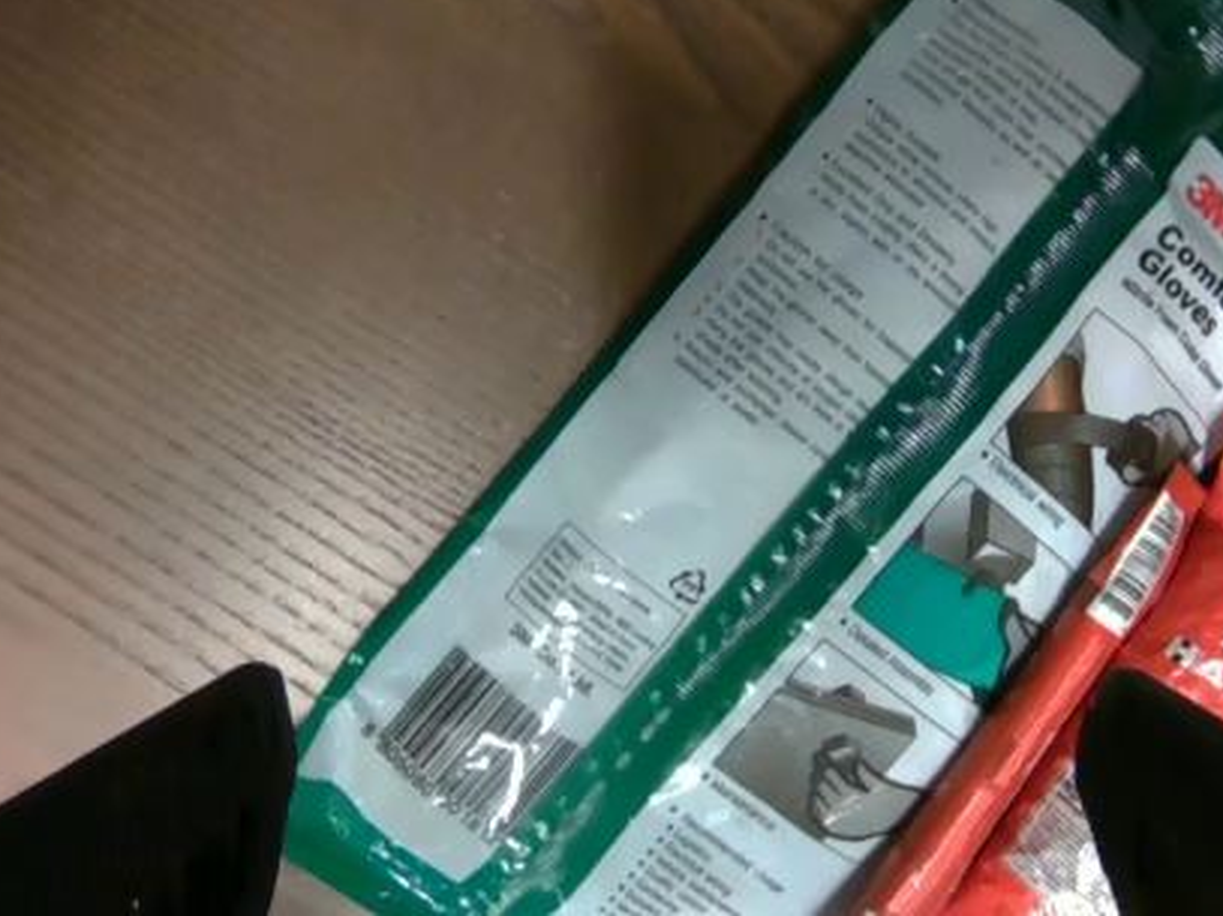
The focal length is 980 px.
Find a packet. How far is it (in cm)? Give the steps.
Position in the image: (1137, 169)
Edge pixels: (677, 272), (1036, 626)
Apparent size = √((1036 − 677)² + (626 − 272)²) = 504 px
True size ≈ 11.4 cm
Distance from the camera = focal length × true size / apparent size = 980 × 11.4 / 504 = 22.2 cm
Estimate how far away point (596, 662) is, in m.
0.215
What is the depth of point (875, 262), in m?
0.211
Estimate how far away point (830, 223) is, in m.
0.211
